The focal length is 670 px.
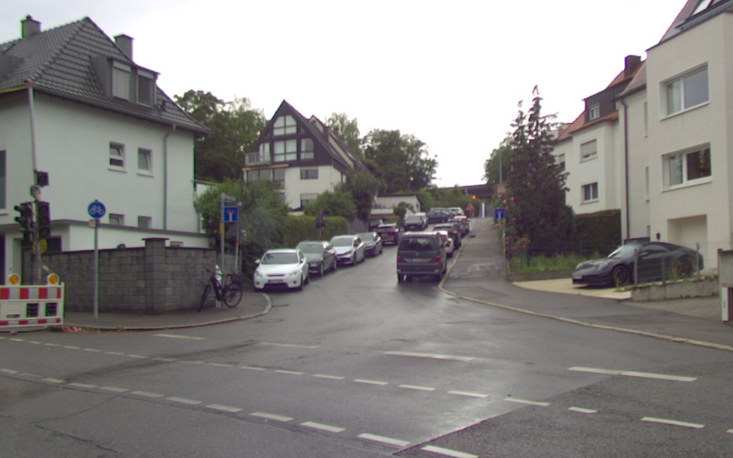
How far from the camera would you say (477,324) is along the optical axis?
14249 millimetres

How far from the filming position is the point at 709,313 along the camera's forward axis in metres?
14.8

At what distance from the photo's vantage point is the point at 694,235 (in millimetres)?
27051

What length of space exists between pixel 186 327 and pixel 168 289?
260 cm

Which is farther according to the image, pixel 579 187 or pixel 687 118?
pixel 579 187

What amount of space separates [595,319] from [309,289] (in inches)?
537

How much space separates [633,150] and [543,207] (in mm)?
5686

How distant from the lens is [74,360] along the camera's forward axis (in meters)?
10.9

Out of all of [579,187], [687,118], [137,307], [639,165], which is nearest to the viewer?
[137,307]

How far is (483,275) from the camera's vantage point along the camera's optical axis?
96.5ft

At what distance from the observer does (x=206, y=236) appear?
28059mm

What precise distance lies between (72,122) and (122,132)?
2349mm

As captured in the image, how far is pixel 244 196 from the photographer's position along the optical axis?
2750cm

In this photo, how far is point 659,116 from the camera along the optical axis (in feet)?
92.9

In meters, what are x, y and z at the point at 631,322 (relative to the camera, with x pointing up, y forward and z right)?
(-1.90, 13.65, 5.48)

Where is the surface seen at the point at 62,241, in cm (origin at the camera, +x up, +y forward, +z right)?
(-39, 2222, -1001)

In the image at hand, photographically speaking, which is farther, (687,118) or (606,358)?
(687,118)

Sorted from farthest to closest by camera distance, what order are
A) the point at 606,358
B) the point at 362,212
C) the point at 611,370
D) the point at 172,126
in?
the point at 362,212
the point at 172,126
the point at 606,358
the point at 611,370

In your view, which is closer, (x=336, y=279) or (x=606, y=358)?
(x=606, y=358)

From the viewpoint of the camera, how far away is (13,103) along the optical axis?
25.4 meters

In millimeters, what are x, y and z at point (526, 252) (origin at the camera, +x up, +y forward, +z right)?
(-1050, 29809, 7160)

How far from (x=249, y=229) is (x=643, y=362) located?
20.4 m

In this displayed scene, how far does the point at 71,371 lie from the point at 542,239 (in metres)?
24.2
